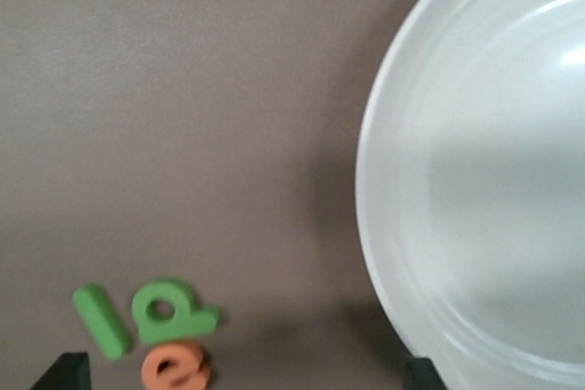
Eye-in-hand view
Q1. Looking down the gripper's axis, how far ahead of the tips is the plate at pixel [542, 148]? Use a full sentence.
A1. Ignoring sideways offset, the plate at pixel [542, 148] is ahead of the fingertips along the tool axis by 1.6 in.

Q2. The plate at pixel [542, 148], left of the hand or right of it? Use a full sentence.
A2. Horizontally, the plate at pixel [542, 148] is offset from the gripper to the right.

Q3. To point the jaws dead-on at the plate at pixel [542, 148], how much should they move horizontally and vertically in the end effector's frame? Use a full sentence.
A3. To center the plate at pixel [542, 148] on the tool axis, the gripper moves 4.2 in to the right and 2.6 in up.

